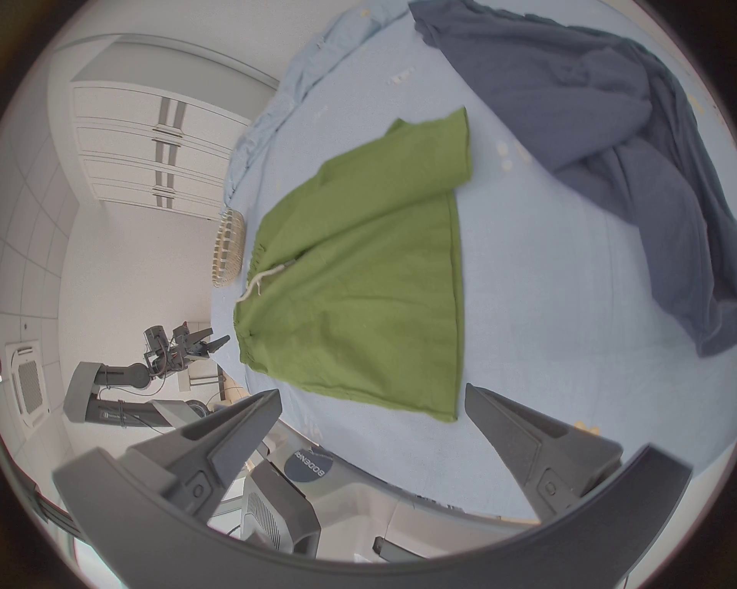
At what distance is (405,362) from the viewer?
18.0 cm

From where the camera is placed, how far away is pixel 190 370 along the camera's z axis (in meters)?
2.28

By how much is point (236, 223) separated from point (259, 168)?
10.99 inches

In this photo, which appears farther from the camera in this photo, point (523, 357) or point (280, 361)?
point (280, 361)

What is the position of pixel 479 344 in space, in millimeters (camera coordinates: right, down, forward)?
(90, 39, 144)

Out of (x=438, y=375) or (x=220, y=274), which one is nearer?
(x=438, y=375)

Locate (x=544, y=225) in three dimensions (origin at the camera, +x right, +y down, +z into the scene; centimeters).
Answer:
(13.4, -5.3, 11.5)

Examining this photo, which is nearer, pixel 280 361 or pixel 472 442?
pixel 472 442

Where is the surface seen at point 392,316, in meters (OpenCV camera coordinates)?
(0.025, 0.021, 0.195)

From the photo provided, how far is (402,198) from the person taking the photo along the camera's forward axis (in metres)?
0.18

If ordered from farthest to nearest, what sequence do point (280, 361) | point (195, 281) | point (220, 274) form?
1. point (195, 281)
2. point (220, 274)
3. point (280, 361)

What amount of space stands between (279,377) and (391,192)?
1.044 ft

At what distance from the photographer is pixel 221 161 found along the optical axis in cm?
117.7

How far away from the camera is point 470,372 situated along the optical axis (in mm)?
146

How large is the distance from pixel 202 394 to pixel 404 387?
380.5 centimetres

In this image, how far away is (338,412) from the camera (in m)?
0.24

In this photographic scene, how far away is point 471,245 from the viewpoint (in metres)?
0.15

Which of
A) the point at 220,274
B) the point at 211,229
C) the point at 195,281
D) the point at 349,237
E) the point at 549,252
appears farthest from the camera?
the point at 195,281

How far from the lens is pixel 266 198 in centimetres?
49.1

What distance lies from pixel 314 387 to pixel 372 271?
0.578ft

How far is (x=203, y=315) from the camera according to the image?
8.509ft

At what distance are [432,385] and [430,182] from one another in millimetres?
181

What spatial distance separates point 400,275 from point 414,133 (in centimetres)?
15.7
